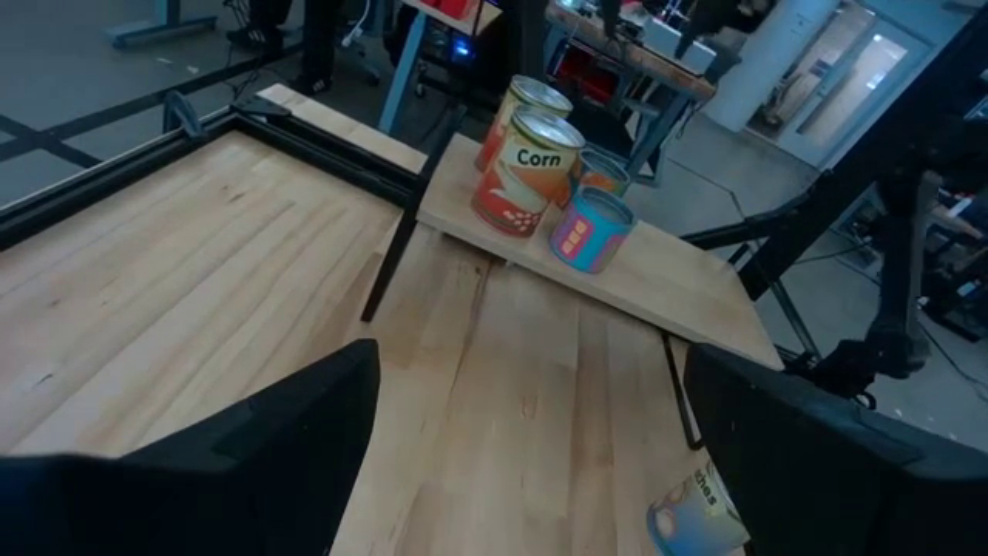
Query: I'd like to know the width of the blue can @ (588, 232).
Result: ~5.8cm
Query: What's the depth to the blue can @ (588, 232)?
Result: ~45.2cm
